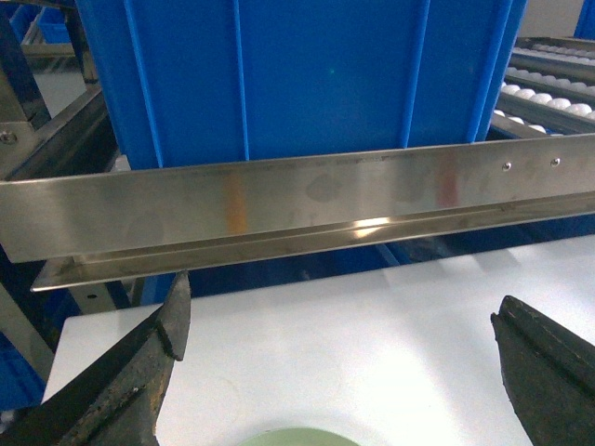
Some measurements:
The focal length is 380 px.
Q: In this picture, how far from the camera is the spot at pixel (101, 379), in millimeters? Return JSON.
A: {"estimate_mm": 70}
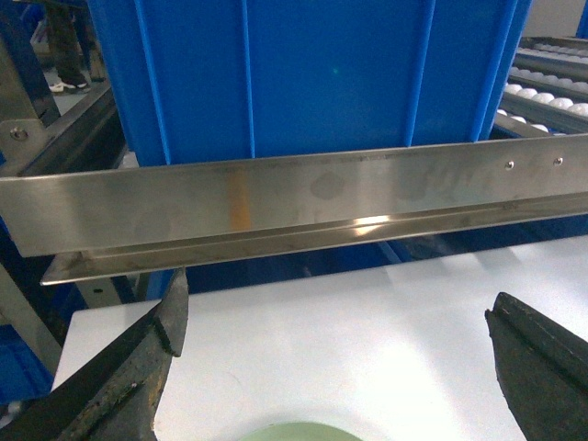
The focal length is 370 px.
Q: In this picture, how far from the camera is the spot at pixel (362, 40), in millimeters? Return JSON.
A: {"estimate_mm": 273}
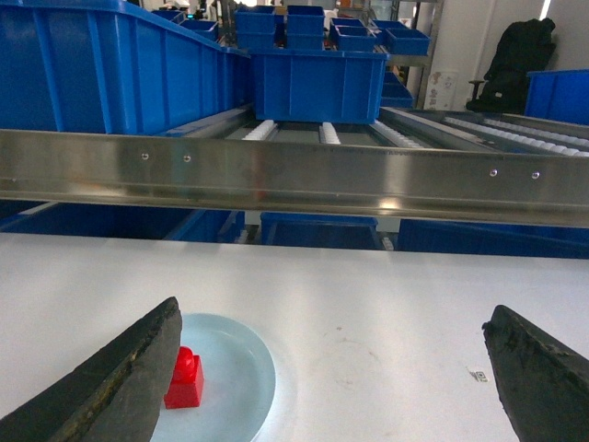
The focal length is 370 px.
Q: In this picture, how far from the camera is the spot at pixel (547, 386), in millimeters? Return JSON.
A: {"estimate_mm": 77}
